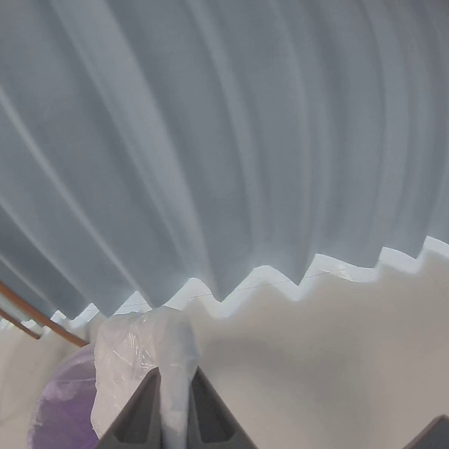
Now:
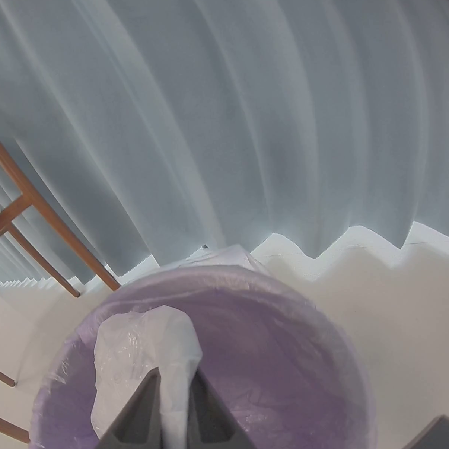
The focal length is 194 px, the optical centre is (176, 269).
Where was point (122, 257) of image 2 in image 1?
[68, 307]
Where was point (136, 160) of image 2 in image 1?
[66, 234]
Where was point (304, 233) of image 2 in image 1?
[208, 281]
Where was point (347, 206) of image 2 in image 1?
[245, 254]
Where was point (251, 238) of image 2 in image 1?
[169, 284]
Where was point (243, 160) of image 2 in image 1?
[151, 230]
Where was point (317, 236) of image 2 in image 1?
[216, 285]
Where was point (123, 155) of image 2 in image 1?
[54, 232]
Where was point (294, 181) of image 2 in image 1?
[191, 246]
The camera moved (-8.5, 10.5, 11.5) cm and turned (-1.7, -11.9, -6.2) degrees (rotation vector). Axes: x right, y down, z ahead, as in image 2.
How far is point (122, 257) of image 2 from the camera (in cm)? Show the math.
Match in image 1: (68, 307)
Lens distortion: too large to triangulate
Depth by eye ~ 51.2 cm
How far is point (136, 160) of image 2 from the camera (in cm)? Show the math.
Match in image 1: (66, 234)
Lens distortion: too large to triangulate
Depth by eye ~ 37.7 cm
